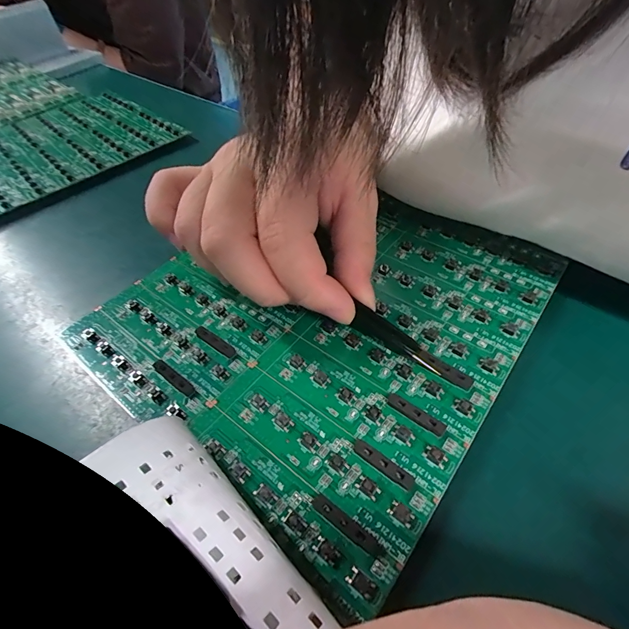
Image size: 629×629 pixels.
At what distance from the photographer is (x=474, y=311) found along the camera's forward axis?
0.164 meters

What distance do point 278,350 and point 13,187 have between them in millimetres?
258

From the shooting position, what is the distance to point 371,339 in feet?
0.519

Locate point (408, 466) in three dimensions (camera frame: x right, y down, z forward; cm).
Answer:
(3.2, 5.1, 12.5)

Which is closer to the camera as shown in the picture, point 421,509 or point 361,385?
point 421,509

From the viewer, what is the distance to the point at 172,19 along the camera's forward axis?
0.668 meters

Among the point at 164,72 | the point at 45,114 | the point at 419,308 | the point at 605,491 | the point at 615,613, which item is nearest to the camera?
the point at 615,613

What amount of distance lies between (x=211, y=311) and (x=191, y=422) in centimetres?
5.5

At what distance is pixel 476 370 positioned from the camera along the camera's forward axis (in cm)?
14.6

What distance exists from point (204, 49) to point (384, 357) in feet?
2.808

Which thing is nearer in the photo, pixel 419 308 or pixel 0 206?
pixel 419 308

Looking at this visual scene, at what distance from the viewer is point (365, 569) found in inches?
4.22

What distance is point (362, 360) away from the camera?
15.2cm

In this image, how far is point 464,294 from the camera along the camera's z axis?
0.172m

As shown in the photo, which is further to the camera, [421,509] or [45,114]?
[45,114]

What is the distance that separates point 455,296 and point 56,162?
1.012 ft

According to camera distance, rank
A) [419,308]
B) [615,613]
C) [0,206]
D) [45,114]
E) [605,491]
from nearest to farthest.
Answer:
[615,613] < [605,491] < [419,308] < [0,206] < [45,114]

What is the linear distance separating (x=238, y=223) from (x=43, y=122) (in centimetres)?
34.6

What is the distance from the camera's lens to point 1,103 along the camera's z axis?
0.403m

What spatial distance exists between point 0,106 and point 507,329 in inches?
20.89

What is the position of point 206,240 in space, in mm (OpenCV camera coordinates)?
(-40, -27, 137)

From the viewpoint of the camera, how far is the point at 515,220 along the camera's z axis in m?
0.165

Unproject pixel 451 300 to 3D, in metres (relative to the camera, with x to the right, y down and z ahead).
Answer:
(0.063, -0.006, 0.170)
